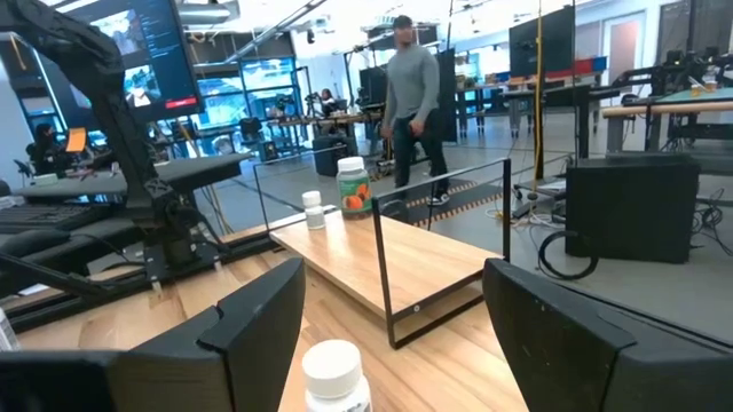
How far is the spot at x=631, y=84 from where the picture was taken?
approx. 2.44 m
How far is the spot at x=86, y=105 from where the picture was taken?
approx. 1.21 m
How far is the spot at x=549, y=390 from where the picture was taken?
approx. 0.08 m
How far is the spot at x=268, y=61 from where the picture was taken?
approx. 4.76 m
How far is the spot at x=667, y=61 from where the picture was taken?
approx. 2.36 m
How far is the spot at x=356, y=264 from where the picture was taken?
approx. 0.54 m
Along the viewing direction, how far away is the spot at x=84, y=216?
approx. 0.89 m
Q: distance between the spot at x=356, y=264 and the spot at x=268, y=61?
approx. 4.82 m
